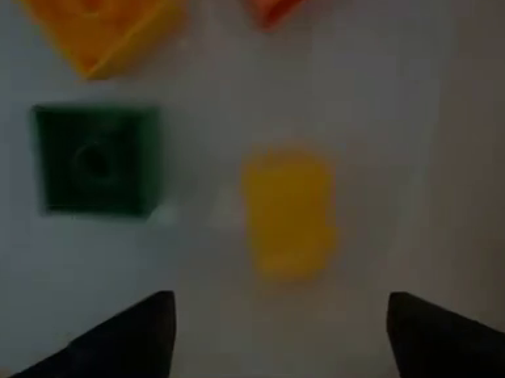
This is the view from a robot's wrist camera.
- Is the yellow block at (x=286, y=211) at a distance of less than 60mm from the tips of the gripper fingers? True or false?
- True
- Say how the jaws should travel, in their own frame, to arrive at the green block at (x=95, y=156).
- 56mm left; 33mm up; 33mm forward
